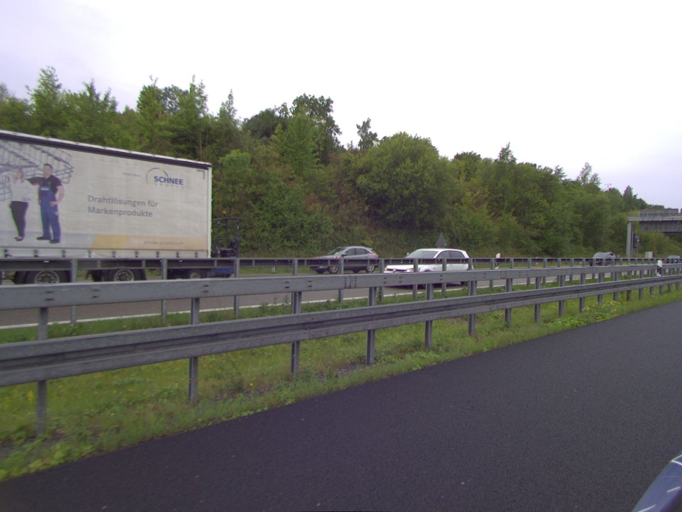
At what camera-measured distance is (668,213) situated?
223 feet

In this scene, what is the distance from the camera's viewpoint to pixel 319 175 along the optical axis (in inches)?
1503

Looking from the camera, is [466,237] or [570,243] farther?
[570,243]

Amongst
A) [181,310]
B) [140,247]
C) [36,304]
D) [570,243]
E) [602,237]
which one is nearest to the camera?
[36,304]

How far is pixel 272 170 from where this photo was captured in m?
32.3

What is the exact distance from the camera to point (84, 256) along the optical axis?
22.0ft

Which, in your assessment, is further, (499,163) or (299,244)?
(499,163)

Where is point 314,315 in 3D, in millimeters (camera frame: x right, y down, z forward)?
(-560, 1200, 8921)

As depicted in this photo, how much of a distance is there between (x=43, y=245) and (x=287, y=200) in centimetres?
2195

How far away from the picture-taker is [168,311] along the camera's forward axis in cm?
806

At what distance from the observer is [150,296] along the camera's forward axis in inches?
160

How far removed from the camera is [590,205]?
6885 cm

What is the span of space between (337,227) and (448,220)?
13.3 m

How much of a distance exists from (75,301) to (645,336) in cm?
887

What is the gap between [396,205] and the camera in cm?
3950

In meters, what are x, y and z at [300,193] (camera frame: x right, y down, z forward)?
(-3.10, -4.68, 32.79)

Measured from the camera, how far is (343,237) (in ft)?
117

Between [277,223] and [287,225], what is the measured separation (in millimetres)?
826

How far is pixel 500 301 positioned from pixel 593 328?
223 centimetres

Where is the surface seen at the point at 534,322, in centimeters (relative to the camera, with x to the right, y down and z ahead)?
(426, 141, 929)

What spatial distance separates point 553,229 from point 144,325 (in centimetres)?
5724

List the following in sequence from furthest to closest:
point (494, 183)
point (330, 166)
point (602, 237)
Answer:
point (602, 237) → point (494, 183) → point (330, 166)

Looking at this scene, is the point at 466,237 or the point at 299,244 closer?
the point at 299,244
